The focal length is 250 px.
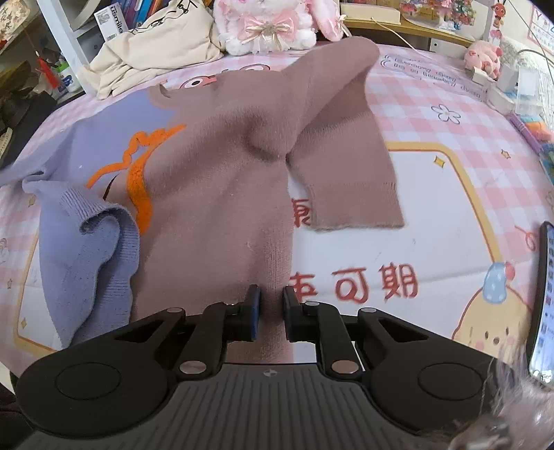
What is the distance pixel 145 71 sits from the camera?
15.22 inches

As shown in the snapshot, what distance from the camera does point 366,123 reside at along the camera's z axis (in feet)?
0.676

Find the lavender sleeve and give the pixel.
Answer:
(41, 152)

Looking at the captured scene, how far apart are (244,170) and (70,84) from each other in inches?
27.49

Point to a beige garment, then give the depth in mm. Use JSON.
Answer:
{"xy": [155, 45], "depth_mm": 370}

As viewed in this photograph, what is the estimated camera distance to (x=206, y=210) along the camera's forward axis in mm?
182

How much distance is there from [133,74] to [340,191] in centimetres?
46.4

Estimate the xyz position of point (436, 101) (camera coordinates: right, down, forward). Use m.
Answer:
(0.226, -0.173, 0.260)

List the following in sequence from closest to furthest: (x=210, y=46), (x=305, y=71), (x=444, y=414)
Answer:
(x=444, y=414) → (x=305, y=71) → (x=210, y=46)

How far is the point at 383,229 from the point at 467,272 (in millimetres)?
80

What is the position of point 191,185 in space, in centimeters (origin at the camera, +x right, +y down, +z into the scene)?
(-6.4, -3.9, 21.0)

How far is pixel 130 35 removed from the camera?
0.364 m

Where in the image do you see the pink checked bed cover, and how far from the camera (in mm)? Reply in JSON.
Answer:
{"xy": [450, 114], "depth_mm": 245}

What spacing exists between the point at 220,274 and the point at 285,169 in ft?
0.306

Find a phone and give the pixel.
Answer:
(542, 305)

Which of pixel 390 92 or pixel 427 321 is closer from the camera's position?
pixel 427 321

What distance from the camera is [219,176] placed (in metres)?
0.205

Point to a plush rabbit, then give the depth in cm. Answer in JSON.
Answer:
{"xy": [270, 24], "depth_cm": 31.6}

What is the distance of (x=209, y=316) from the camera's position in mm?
84

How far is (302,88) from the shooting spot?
17.8cm

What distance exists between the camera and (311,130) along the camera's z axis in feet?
0.667

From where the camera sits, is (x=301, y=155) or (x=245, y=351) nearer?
(x=245, y=351)
